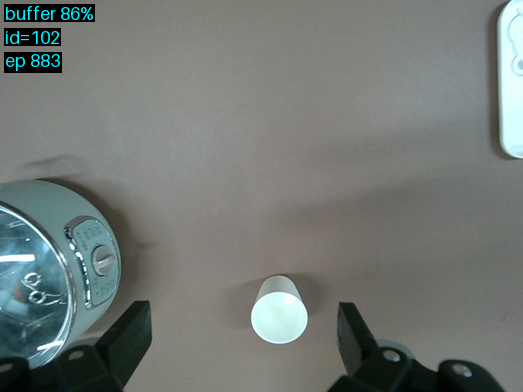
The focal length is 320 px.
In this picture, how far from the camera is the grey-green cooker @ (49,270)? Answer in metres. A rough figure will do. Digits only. 0.43
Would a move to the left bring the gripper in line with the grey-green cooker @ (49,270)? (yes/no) Yes.
